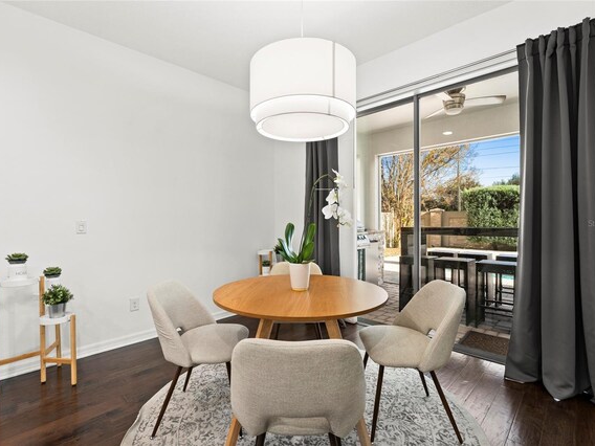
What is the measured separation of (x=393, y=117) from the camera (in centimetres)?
337

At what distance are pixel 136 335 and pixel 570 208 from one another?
3.55 metres

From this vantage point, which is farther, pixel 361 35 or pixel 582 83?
pixel 361 35

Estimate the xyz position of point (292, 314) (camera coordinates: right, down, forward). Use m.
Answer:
(-0.02, 0.41, 1.46)

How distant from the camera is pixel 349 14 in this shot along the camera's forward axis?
2.50 metres

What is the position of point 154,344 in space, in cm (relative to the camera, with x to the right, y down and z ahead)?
(-131, 111, 295)

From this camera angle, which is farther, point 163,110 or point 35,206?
point 163,110

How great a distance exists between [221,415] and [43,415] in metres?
1.04

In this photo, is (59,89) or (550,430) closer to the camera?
(550,430)

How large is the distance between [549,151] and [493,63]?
32.8 inches

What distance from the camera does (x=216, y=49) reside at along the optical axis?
9.85 ft

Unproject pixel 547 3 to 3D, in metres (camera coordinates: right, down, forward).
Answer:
(1.69, -1.48, 2.24)

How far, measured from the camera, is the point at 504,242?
8.77 ft

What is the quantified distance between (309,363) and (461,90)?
2811 mm

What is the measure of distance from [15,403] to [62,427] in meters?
0.52

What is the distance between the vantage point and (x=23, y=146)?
7.85ft

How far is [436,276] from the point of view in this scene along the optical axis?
306 centimetres

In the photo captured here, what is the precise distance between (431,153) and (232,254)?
2.38 m

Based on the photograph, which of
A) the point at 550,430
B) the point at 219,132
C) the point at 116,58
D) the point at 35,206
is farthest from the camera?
the point at 219,132

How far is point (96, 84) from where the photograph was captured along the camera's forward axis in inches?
109

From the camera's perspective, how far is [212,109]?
360 cm

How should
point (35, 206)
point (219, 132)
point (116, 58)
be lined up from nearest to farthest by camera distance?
point (35, 206) < point (116, 58) < point (219, 132)

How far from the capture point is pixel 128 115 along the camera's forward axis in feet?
9.73
